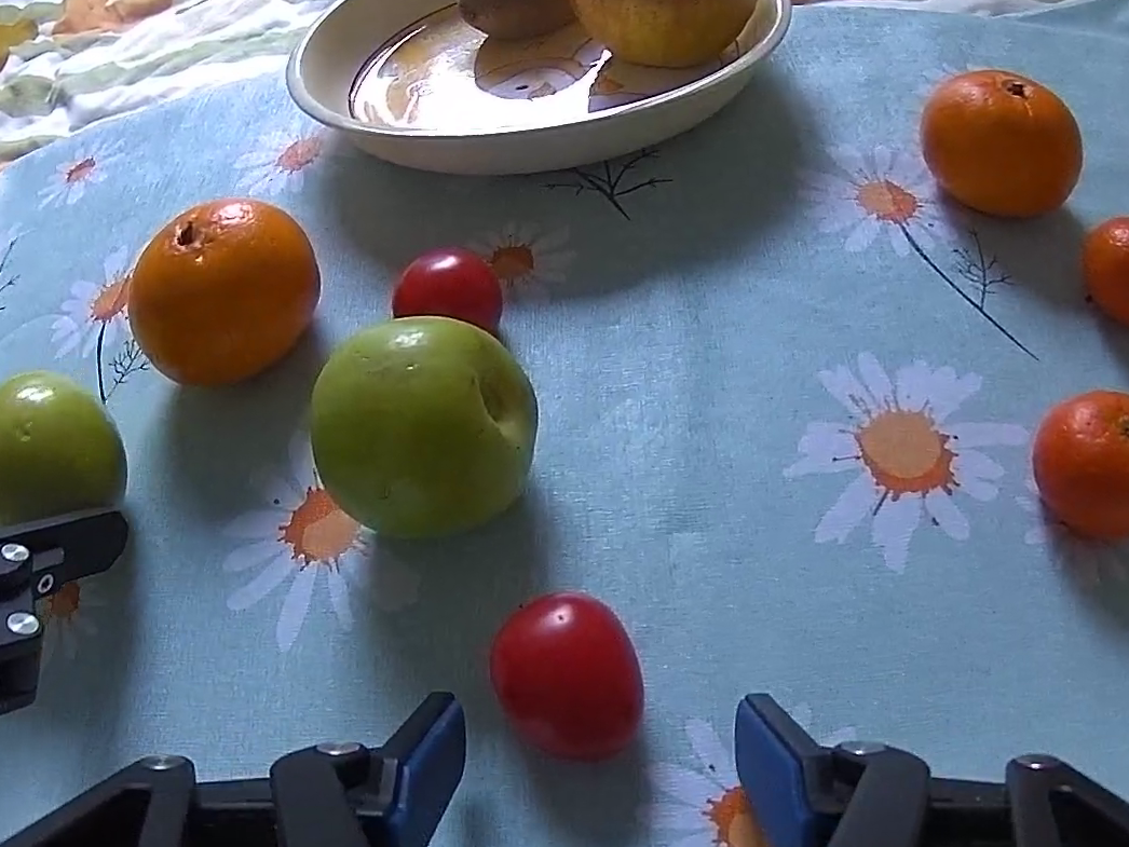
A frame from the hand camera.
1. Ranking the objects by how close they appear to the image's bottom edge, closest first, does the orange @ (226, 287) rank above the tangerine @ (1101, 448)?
no
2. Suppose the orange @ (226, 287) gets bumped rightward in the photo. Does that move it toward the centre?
yes
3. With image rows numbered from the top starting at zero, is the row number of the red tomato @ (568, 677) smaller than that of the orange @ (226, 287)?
no
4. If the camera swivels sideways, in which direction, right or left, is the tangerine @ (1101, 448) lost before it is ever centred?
left
